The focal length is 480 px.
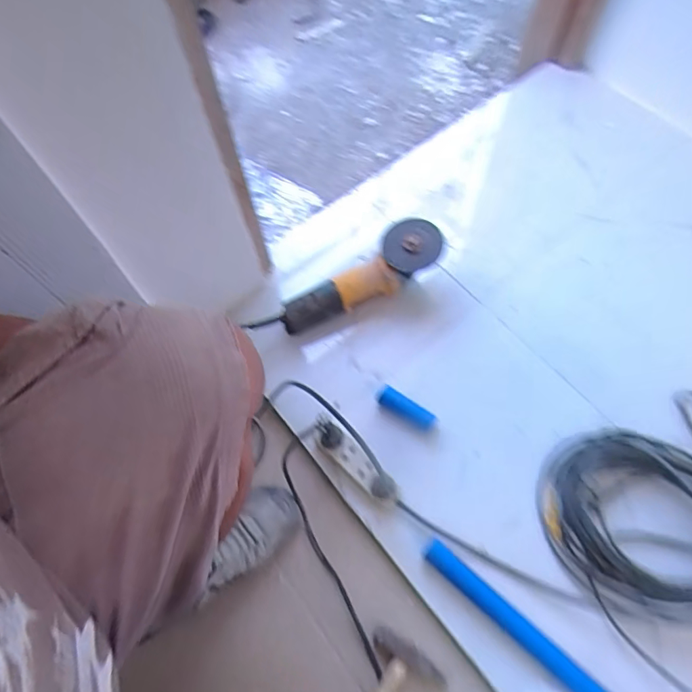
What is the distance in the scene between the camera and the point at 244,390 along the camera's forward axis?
0.315 metres

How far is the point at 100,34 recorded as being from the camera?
0.477m

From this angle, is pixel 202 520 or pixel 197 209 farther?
pixel 197 209

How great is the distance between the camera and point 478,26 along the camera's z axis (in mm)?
1410

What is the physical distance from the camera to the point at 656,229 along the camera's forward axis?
2.922 ft

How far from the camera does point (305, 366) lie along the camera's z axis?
2.648 feet

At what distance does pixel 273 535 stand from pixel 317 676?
0.593 ft

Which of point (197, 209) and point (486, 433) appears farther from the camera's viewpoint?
point (486, 433)

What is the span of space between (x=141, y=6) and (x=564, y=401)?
27.63 inches

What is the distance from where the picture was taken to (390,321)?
80.2cm

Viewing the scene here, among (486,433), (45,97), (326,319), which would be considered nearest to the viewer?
(45,97)

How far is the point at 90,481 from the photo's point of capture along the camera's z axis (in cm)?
29.2

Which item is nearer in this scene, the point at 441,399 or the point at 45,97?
the point at 45,97

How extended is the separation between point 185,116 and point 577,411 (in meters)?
0.648

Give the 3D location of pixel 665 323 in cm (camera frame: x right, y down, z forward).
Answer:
(53.8, -3.7, 80.3)

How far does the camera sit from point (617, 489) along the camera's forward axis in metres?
0.680

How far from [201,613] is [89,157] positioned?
24.13 inches

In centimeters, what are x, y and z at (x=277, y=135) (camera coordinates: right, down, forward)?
(-17.0, -52.6, 119.2)

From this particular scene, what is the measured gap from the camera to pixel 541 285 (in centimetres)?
82.5

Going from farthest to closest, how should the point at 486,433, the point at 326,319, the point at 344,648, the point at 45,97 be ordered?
1. the point at 326,319
2. the point at 486,433
3. the point at 344,648
4. the point at 45,97

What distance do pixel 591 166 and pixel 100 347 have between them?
0.962 meters

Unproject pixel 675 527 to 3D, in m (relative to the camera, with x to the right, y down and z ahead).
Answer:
(0.447, 0.247, 0.648)

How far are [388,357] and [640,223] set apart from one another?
55.3cm
